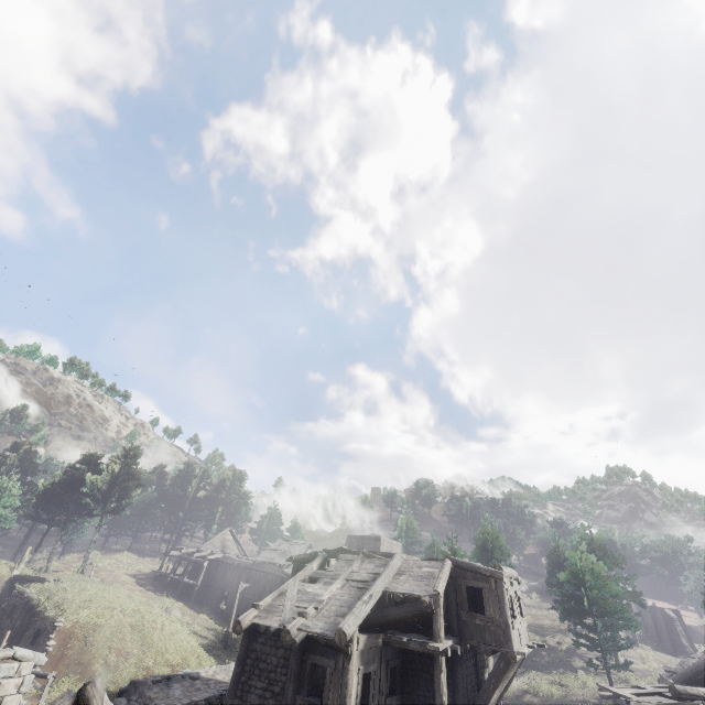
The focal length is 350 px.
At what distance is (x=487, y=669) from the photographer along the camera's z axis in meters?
17.6

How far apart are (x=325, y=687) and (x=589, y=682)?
2708cm

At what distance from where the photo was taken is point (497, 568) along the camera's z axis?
1588 centimetres

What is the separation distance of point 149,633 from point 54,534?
2801 inches

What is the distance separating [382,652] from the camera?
14.3 metres

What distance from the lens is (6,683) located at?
39.1ft

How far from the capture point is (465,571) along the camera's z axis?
1630cm

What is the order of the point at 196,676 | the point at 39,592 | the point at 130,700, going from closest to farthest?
the point at 130,700
the point at 196,676
the point at 39,592

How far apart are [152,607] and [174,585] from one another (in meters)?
22.0

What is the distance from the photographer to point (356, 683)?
12.5 m

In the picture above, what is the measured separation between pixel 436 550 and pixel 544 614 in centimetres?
2235

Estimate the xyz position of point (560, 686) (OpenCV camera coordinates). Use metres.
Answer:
(14.82, 23.86, 25.16)

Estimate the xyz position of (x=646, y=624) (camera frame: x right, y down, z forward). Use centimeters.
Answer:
(4070, 3765, 4888)

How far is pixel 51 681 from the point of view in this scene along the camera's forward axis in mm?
16922

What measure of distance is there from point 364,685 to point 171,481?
2624 inches

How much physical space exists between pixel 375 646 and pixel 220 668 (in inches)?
646

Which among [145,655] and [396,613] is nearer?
[396,613]

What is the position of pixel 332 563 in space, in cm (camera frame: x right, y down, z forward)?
(-115, 1187, 1983)

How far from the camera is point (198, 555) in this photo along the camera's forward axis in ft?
140

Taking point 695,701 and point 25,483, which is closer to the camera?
point 695,701

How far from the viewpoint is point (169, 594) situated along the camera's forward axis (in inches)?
1553

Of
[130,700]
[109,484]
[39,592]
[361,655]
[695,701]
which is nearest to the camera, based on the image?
[361,655]
